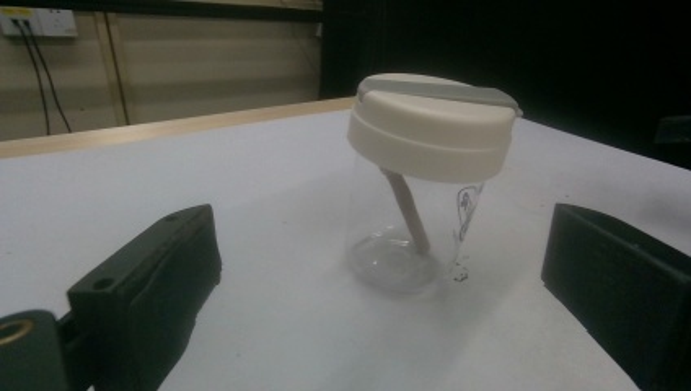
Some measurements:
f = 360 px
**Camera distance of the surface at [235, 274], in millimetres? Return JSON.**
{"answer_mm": 215}

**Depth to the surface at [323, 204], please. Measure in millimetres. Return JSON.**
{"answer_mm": 294}

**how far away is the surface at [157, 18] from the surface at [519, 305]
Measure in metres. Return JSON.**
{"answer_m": 1.464}

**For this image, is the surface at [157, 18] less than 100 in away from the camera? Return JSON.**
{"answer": true}

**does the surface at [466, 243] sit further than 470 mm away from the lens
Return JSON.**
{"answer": false}

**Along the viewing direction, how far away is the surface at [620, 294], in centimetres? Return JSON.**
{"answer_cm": 6.9}

